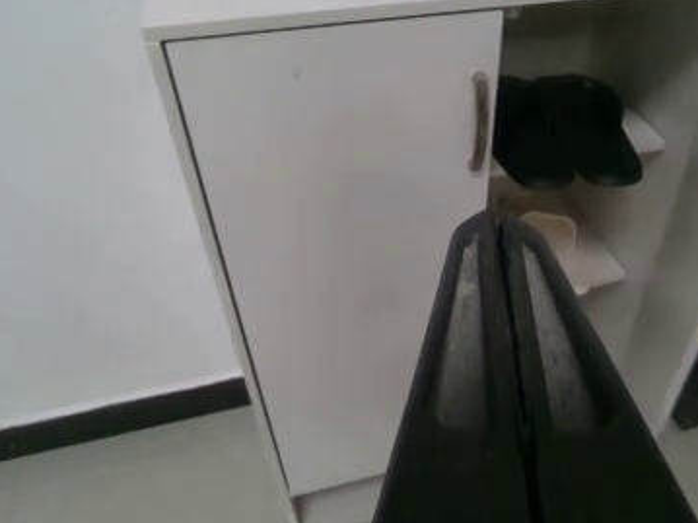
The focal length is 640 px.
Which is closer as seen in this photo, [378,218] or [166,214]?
[378,218]

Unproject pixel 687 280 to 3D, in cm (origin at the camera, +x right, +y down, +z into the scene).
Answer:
(39.4, 2.3, 69.6)

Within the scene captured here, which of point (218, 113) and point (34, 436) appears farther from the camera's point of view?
point (34, 436)

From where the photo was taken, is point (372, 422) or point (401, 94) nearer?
point (401, 94)

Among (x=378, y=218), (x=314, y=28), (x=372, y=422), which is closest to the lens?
(x=314, y=28)

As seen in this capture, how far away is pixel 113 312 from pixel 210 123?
0.56 m

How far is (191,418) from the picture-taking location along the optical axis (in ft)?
3.69

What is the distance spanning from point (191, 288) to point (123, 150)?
23.5 centimetres

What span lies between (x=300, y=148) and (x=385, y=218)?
0.352 ft

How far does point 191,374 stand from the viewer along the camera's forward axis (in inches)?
42.08

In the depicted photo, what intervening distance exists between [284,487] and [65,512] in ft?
1.36

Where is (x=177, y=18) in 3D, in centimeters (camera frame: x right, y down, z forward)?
(-10.8, -15.6, 43.0)

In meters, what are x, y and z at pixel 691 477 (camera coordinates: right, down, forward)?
(0.552, 0.351, 0.962)

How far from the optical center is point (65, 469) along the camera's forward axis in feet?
3.55

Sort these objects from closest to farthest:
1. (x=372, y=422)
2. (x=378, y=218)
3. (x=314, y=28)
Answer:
(x=314, y=28) → (x=378, y=218) → (x=372, y=422)

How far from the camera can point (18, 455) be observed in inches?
43.12

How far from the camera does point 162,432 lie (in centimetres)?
111.2

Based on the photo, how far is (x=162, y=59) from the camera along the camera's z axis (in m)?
0.43

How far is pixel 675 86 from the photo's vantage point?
0.64m

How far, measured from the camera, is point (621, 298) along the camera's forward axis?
0.83 metres

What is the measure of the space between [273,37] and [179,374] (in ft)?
2.40

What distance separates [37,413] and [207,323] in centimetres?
30.2

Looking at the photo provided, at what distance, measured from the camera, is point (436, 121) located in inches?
20.23
